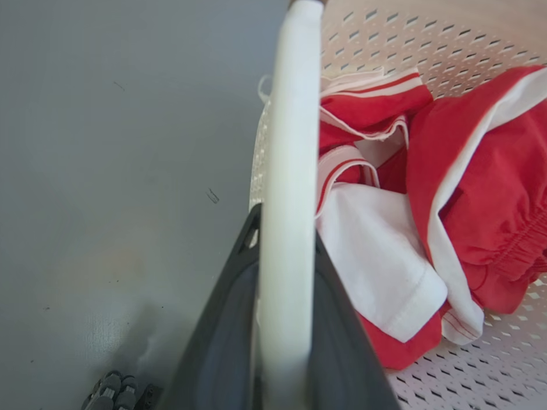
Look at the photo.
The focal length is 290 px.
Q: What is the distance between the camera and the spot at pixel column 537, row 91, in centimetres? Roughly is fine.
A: I'd estimate 12 cm.
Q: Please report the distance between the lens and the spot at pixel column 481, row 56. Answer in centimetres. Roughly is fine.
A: The spot at pixel column 481, row 56 sits about 18 cm away.
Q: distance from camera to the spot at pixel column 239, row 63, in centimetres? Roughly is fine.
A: 42 cm or so.
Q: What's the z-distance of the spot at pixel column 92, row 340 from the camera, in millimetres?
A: Maybe 377 mm.
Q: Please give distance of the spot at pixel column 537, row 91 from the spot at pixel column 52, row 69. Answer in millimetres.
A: approx 491 mm
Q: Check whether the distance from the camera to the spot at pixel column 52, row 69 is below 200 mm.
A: no
